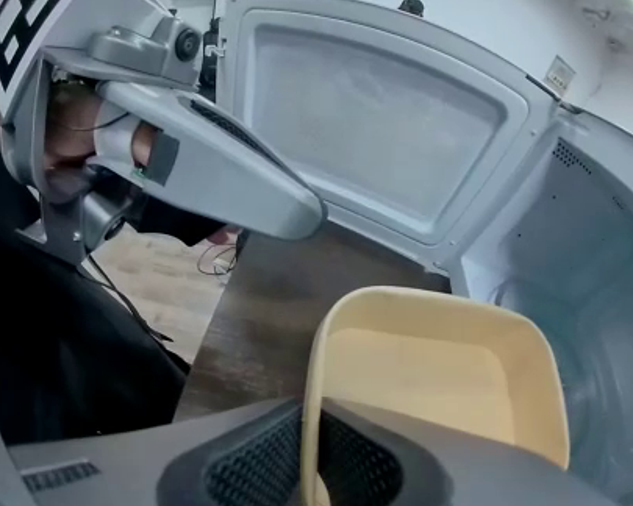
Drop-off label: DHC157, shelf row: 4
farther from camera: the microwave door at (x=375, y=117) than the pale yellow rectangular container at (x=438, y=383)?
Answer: yes
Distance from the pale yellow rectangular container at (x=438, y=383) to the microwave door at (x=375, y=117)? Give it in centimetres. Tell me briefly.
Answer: 25.1 cm or so.
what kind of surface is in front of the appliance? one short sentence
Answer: It's a dark brown wood-grain tabletop.
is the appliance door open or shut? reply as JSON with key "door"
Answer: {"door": "open"}
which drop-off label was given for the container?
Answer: Label DHC157
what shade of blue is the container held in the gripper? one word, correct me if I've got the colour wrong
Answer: Yellow
